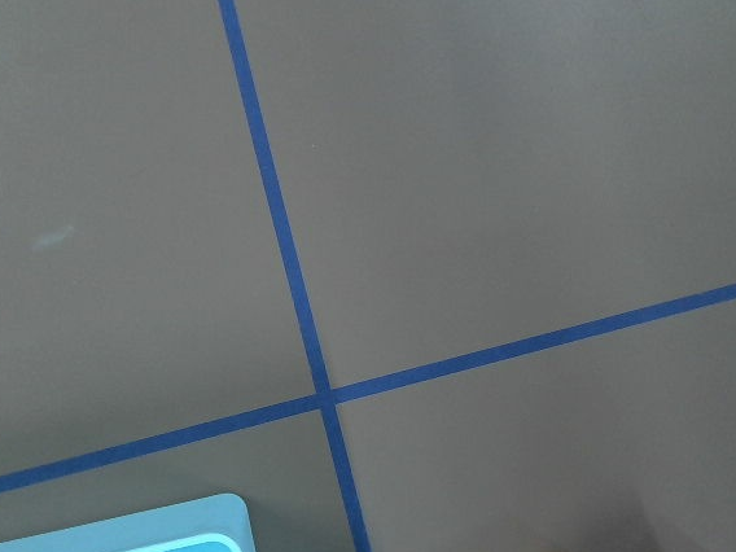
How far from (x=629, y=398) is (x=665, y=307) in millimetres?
68

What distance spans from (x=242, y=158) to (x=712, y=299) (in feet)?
1.106

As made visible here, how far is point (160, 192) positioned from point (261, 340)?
4.55 inches

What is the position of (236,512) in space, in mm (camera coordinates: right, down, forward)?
(-75, 135, 339)

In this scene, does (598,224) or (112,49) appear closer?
(112,49)

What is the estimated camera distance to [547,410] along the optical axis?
16.05 inches

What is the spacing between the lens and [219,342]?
38.7cm

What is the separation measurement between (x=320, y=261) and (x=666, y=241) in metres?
0.241

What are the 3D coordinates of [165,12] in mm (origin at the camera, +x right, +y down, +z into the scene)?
(-132, -172, 393)

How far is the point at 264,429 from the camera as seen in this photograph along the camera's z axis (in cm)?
38.7

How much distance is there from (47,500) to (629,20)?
1.653 feet

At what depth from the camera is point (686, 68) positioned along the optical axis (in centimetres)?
43.2

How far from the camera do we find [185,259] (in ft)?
1.269

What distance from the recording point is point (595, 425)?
0.411m

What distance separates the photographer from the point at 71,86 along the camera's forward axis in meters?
0.384

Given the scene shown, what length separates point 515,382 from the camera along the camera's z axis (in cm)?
40.6

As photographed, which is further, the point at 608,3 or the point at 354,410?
the point at 608,3

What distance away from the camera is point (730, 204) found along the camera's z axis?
0.430 metres

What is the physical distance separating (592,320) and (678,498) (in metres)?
0.137

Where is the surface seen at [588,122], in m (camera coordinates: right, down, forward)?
(0.152, -0.106, 0.421)
